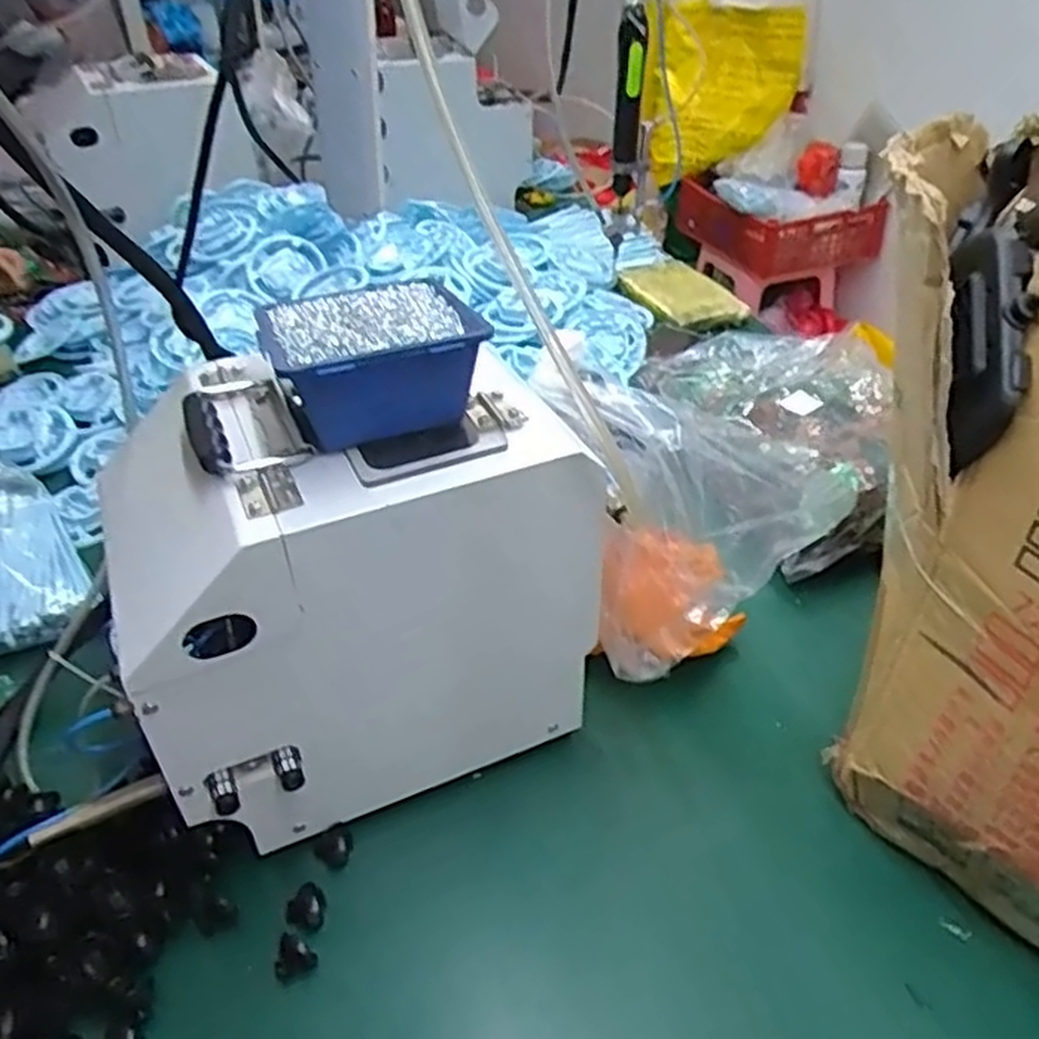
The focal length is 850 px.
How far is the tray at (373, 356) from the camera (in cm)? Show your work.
Edges: (276, 376), (492, 326)
Actual size: about 13.4 cm
Size in the image = sqrt((492 - 276)^2 + (376 - 326)^2) = 222 px
Distance from the camera = focal length * actual size / size in the image = 850 * 13.4 / 222 = 51.3 cm
